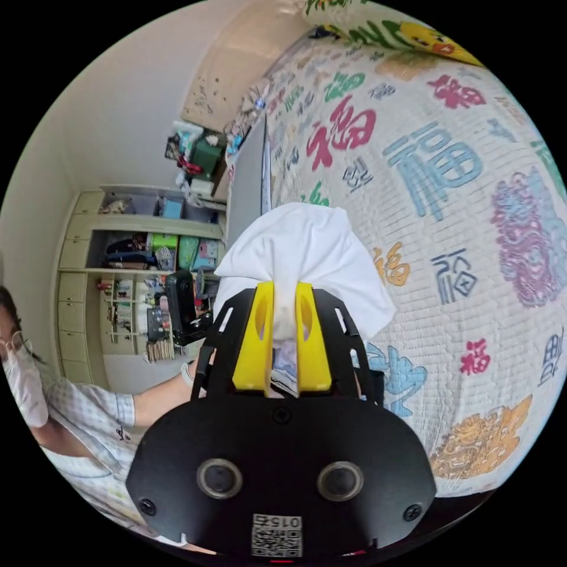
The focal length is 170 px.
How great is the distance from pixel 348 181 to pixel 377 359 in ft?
1.098

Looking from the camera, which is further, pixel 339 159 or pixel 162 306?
pixel 162 306

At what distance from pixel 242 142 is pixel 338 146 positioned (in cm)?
106.2

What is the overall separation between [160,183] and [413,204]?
2.785m

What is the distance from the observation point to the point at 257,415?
0.044 meters

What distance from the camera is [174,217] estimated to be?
2.124 metres

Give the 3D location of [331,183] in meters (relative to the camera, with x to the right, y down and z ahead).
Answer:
(0.100, -0.228, 0.314)

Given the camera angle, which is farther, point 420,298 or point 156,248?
point 156,248

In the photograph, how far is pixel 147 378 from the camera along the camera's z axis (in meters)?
1.945

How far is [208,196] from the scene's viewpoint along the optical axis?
5.512 ft

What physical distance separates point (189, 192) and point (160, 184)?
0.745m

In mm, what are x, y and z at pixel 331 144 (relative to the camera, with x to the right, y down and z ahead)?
(110, -340, 300)

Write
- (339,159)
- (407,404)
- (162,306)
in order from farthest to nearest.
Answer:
(162,306), (339,159), (407,404)

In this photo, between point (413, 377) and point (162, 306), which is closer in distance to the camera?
point (413, 377)

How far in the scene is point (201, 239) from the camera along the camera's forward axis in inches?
92.86

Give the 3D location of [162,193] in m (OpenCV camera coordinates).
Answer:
(-1.881, -1.435, 1.877)

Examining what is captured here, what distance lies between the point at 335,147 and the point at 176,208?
2771mm

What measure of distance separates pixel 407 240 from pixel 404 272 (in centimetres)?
4.8

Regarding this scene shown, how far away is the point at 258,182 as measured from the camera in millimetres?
611

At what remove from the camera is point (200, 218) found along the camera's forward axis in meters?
2.498

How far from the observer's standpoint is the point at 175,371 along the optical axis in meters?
2.171

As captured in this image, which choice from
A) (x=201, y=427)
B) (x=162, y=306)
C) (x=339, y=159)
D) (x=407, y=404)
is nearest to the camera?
(x=201, y=427)

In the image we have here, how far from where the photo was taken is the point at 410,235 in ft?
0.638
